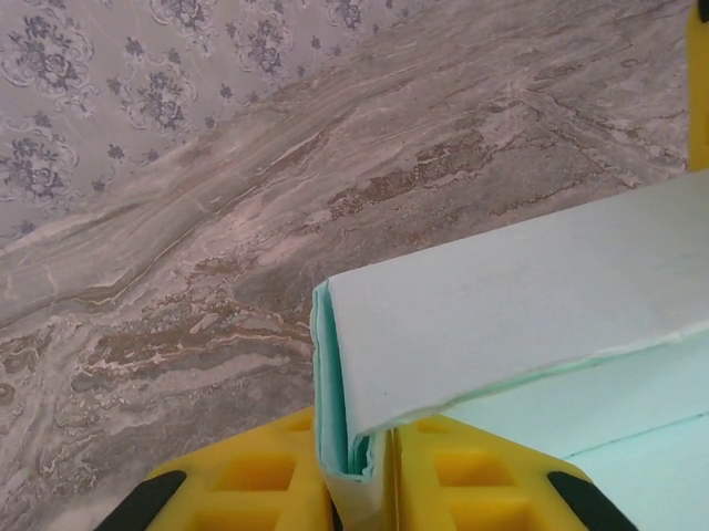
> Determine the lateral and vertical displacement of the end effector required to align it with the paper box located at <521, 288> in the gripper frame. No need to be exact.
right by 0.03 metres, up by 0.04 metres
